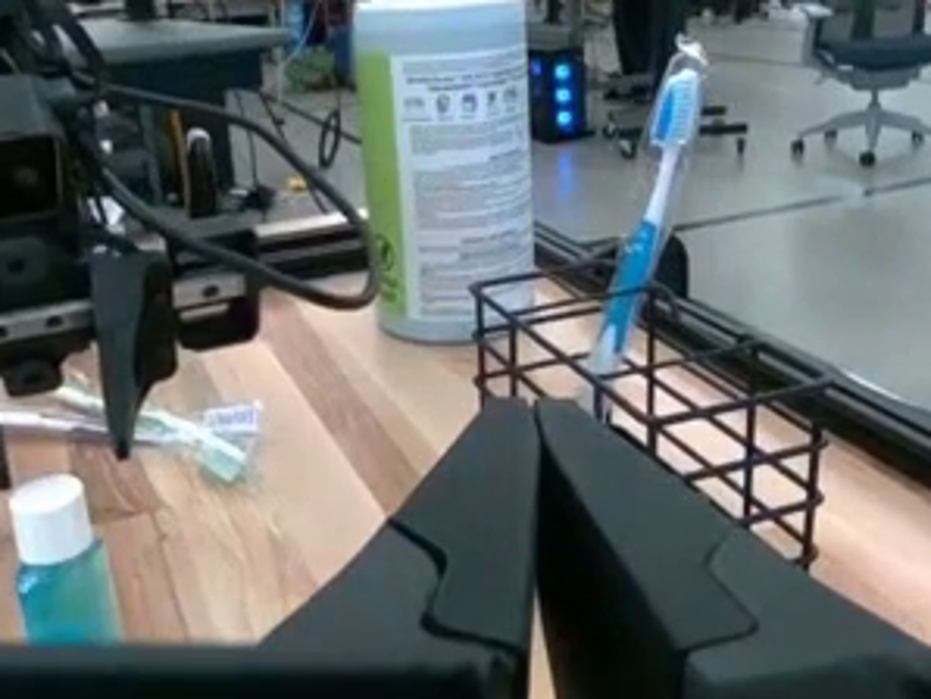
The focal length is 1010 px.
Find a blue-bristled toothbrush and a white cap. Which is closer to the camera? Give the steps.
Blue-bristled toothbrush: pixel (632, 282), depth ≈ 44.3 cm
White cap: pixel (48, 500), depth ≈ 29.2 cm
Compare the depths: 29.2 < 44.3
Closer to the camera: white cap
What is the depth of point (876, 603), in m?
0.38
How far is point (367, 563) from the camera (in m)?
0.07
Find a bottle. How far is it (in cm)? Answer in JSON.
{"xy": [64, 560], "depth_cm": 29.1}
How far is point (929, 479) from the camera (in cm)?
45.4
